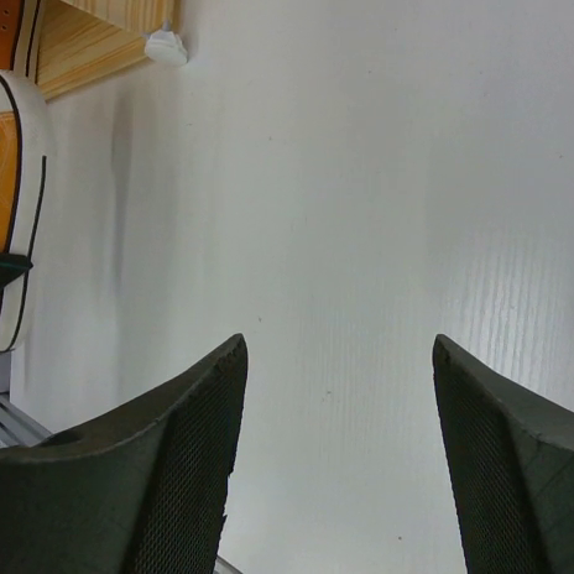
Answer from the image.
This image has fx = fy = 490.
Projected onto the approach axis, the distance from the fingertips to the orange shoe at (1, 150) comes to 10.4 in.
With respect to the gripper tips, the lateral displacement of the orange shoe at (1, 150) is 11.2 in left.
